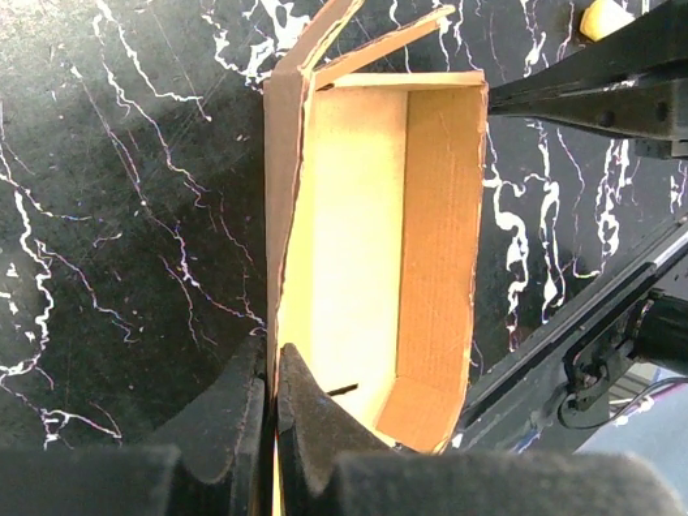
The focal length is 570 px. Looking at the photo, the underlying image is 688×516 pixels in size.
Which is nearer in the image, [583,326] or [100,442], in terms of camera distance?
[100,442]

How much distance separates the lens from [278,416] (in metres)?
0.094

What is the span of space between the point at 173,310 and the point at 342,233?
0.320 feet

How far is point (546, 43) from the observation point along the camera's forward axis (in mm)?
375

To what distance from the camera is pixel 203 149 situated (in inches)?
9.95

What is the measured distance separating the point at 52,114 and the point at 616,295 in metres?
0.469

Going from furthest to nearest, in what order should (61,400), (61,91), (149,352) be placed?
(149,352) → (61,400) → (61,91)

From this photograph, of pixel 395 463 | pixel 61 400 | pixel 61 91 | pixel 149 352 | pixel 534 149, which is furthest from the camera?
pixel 534 149

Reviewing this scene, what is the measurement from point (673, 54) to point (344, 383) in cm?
21.8

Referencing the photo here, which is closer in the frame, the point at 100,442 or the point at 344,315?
the point at 100,442

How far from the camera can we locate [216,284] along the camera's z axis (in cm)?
27.4

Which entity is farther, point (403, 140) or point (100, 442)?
point (403, 140)

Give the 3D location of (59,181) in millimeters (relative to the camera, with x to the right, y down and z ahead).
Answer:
(-115, -31, 218)

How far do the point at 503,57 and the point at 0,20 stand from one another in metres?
0.274

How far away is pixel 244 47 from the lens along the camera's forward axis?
25.3cm

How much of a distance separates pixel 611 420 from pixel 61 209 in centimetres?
54.4

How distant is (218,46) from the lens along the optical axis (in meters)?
0.246

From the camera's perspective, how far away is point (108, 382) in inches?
9.88

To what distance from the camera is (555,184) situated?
16.46 inches

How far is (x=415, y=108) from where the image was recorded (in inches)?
12.23

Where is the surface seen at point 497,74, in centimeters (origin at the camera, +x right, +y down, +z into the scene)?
(9.0, -10.9, 35.5)

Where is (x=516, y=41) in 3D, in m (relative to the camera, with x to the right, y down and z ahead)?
(0.102, -0.130, 0.358)

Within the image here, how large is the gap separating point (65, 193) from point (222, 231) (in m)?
0.074
